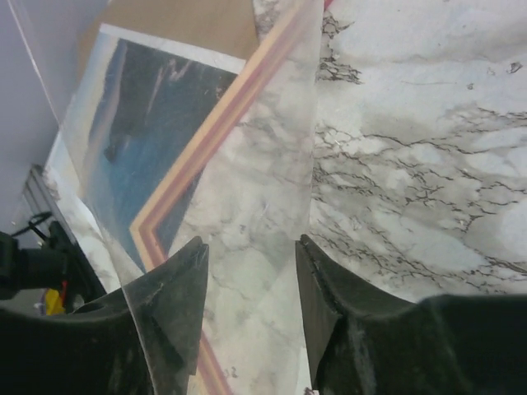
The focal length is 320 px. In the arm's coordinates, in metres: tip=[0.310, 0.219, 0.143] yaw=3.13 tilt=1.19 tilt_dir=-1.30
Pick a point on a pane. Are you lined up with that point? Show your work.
Pane: at (263, 164)
Where the gripper would land, going straight down: (355, 254)
Gap right in the image ≈ -0.082 m
Gap up in the image ≈ 0.089 m
Image right, in the arm's axes = (cos(yaw), sin(yaw)) = (cos(3.13), sin(3.13)) = (-1.000, 0.012)
Image up, in the arm's axes = (-sin(yaw), cos(yaw)) = (-0.012, -1.000)
Move = gap right * image right + gap up * image up = -0.082 * (-1.000, 0.012) + 0.089 * (-0.012, -1.000) = (0.081, -0.090) m
Goal = tip + move = (0.310, 0.219) + (0.081, -0.090) = (0.391, 0.129) m
Length of the move = sqrt(0.081^2 + (-0.090)^2) = 0.121 m
Lined up (within 0.02 m)? 0.121 >= 0.02, so no
